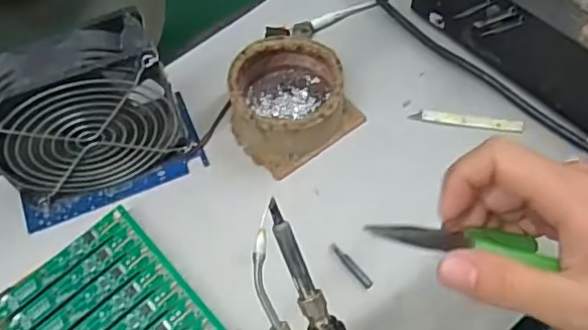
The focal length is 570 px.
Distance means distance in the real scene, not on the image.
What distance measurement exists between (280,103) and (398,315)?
18.2 centimetres

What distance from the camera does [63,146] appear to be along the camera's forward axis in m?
0.367

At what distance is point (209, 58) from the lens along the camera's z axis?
472 millimetres

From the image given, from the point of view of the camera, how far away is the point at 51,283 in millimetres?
379

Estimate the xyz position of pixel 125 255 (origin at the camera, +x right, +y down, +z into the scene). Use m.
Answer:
(-0.113, 0.061, 0.385)

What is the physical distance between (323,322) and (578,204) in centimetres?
12.7

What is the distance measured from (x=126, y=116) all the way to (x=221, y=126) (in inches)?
3.66

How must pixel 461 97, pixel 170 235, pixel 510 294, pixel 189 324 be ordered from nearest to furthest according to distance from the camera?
1. pixel 510 294
2. pixel 189 324
3. pixel 170 235
4. pixel 461 97

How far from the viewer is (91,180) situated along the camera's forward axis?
0.405 meters

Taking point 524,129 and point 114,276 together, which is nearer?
point 114,276

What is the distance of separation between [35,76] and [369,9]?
0.913 feet

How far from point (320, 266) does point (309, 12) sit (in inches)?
8.70

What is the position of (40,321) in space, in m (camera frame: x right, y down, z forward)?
(-0.163, 0.101, 0.368)

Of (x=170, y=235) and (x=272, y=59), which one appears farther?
(x=272, y=59)

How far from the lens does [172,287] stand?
1.221ft

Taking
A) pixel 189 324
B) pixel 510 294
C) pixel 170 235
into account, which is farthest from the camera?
pixel 170 235

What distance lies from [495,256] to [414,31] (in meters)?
0.270

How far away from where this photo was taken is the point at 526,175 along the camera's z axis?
0.262 meters

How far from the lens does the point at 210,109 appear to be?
0.455 metres

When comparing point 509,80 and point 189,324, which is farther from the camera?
point 509,80

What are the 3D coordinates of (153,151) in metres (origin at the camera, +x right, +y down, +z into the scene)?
(-0.100, -0.010, 0.409)

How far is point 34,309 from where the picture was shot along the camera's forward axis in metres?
0.371

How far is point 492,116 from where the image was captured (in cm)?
43.3
